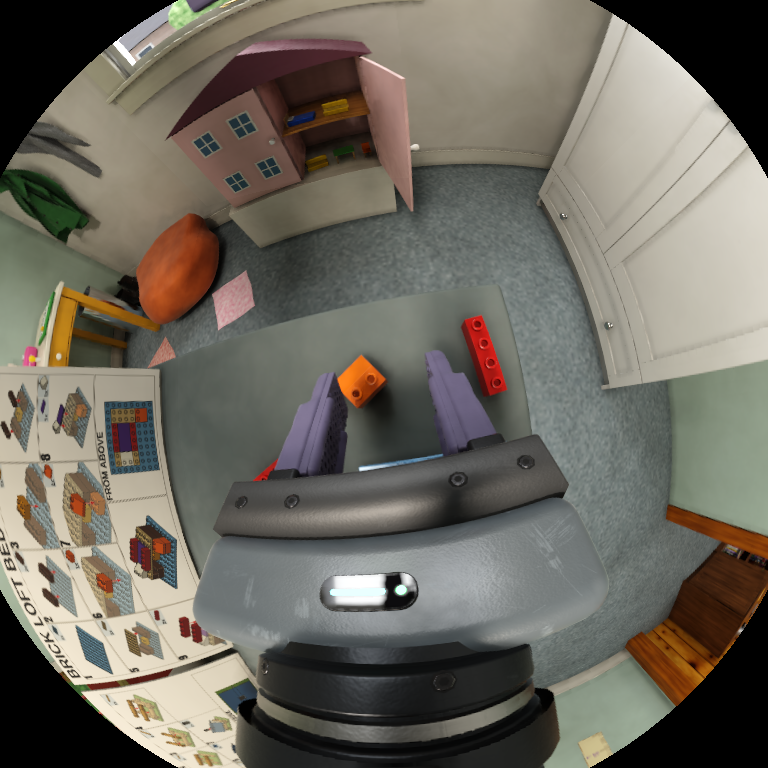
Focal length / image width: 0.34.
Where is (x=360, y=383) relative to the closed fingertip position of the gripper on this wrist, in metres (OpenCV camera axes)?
(-0.018, 0.000, 0.050)

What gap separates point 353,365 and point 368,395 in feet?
0.103

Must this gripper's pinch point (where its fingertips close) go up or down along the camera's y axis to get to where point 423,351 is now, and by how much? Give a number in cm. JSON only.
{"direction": "up", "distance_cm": 2.7}

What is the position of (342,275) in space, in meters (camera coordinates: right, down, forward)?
(-0.179, -0.469, 1.059)

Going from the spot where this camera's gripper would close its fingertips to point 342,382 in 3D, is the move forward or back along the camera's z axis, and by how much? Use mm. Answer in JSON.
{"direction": "forward", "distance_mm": 59}

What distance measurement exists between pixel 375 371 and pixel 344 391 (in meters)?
0.029

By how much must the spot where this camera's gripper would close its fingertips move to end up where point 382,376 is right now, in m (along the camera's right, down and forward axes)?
(-0.001, -0.005, 0.049)

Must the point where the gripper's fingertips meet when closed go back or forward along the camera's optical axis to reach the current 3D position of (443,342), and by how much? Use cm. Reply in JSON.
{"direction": "forward", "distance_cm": 6.5}

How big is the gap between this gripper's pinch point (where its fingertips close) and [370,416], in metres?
0.073

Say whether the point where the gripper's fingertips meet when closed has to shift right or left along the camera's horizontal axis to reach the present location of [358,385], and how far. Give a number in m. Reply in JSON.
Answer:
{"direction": "left", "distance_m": 0.020}

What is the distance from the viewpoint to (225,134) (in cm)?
47.0

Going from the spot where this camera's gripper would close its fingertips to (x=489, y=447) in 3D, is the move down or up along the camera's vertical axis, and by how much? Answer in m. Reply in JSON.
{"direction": "down", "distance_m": 0.018}

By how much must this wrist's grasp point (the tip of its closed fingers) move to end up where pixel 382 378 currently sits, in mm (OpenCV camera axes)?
(-1, -3, 49)

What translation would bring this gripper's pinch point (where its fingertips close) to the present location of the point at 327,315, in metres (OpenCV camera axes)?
(-0.052, -0.063, 0.080)

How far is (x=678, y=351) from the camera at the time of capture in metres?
0.419

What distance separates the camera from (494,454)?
61 mm

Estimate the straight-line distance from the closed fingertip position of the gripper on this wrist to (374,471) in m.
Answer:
0.090

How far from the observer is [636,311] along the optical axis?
575 mm

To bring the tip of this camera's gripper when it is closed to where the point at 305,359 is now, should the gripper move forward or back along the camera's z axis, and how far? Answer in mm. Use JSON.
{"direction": "forward", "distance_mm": 78}

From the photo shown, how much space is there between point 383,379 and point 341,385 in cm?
3.6
